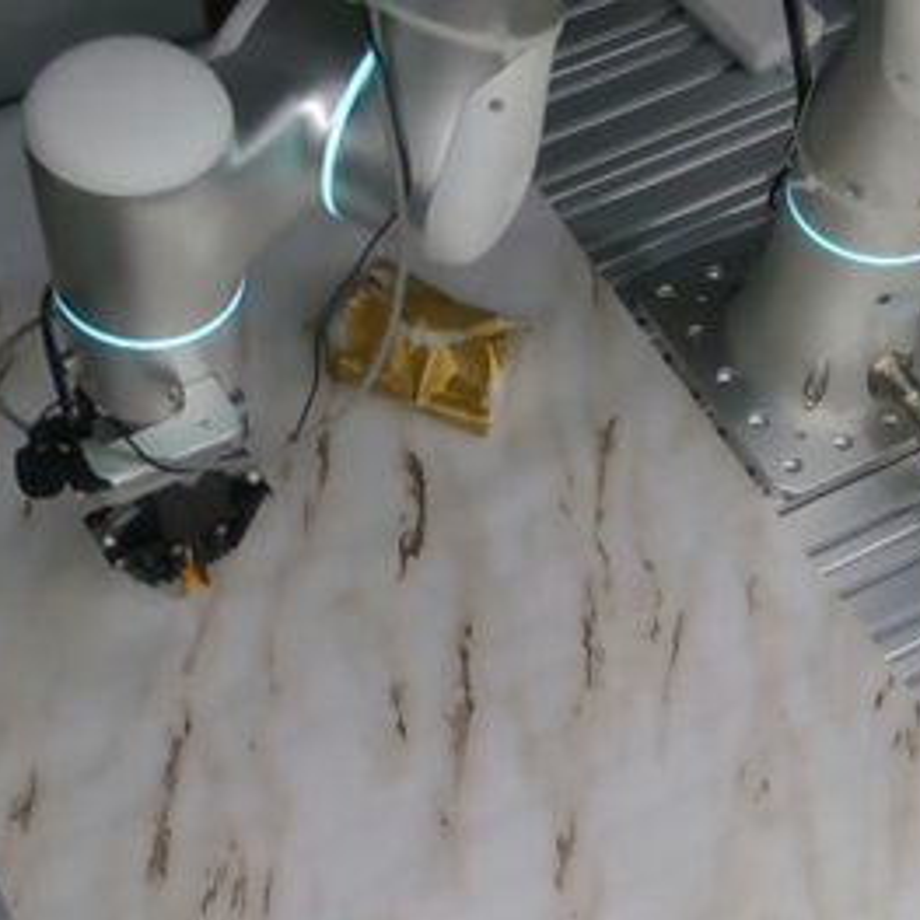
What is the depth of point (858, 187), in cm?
103.6
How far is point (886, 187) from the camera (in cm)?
102.7
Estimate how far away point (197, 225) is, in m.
0.769
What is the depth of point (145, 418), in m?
0.886
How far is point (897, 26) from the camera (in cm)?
91.3
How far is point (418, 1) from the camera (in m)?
0.755
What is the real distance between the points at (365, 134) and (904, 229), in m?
0.425
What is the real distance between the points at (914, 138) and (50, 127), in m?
0.541
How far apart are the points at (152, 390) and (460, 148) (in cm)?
21.1
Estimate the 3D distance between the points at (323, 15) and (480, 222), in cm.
13.0
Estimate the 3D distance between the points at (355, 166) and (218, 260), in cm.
8.3
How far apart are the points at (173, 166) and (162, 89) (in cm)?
3.5
